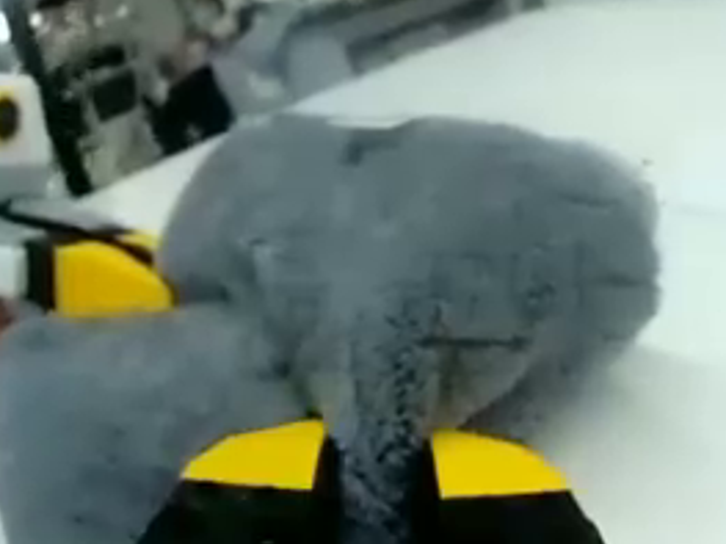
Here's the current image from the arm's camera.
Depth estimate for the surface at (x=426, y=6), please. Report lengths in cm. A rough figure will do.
221 centimeters.
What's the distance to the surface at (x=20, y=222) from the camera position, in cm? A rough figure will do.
25 centimeters.
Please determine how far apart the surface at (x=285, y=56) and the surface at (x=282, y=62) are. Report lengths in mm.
31 millimeters.
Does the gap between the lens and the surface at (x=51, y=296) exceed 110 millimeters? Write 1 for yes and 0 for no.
1
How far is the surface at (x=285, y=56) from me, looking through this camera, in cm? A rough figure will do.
223 centimeters.
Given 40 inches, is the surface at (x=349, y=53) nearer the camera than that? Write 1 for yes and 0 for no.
0
